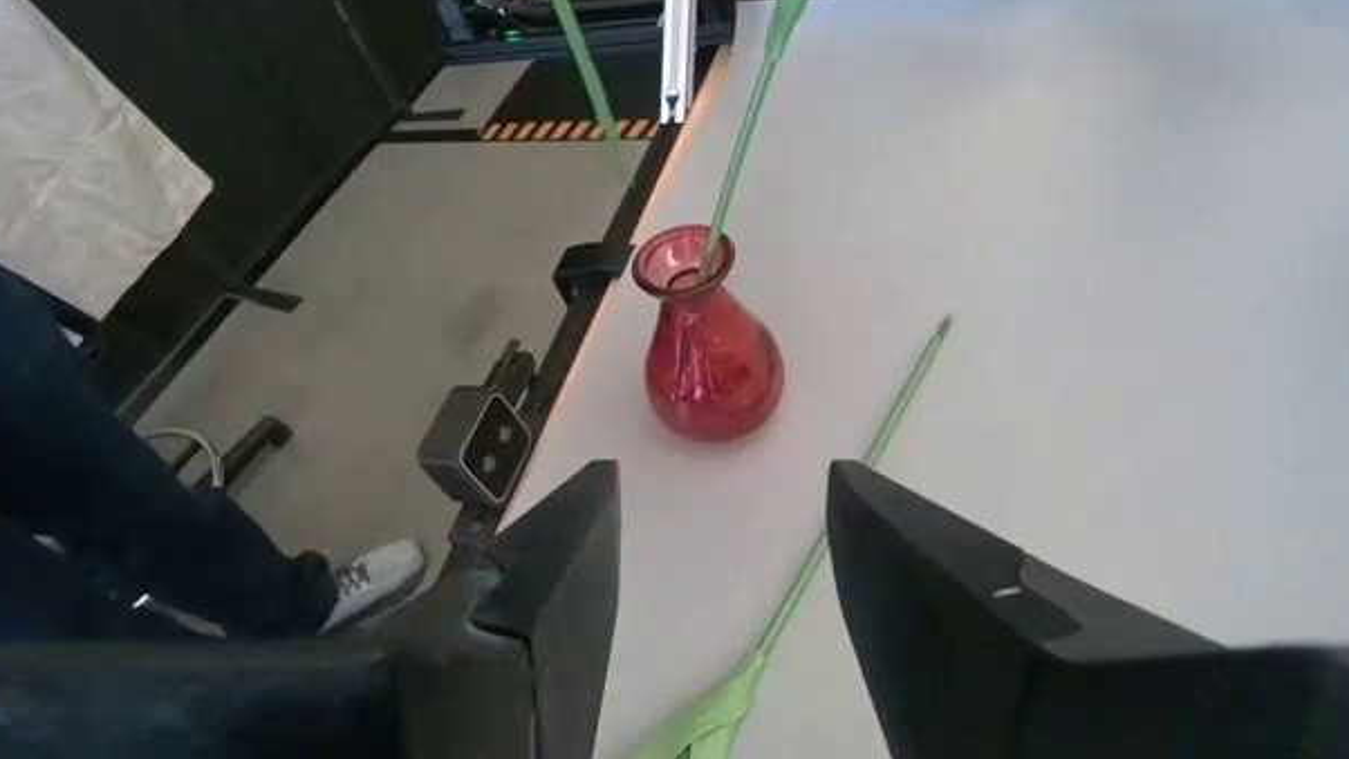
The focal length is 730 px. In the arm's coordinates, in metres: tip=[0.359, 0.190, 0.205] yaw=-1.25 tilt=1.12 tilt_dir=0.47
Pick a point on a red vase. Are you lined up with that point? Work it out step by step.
Red vase: pixel (711, 359)
Going straight down, the gripper lands: below the picture
Error right in the picture ≈ -0.030 m
Error up in the picture ≈ 0.166 m
Picture right, in the arm's axes = (cos(yaw), sin(yaw)) = (cos(-1.25), sin(-1.25)) = (0.315, -0.949)
Picture up, in the arm's axes = (-sin(yaw), cos(yaw)) = (0.949, 0.315)
Move = error right × picture right + error up × picture up = -0.030 × (0.315, -0.949) + 0.166 × (0.949, 0.315) = (0.148, 0.081) m
New position = tip + move = (0.359, 0.190) + (0.148, 0.081) = (0.507, 0.271) m
Distance to move = √(0.148² + 0.081²) = 0.169 m
Lined up (within 0.02 m)? 0.169 ≥ 0.02, so no
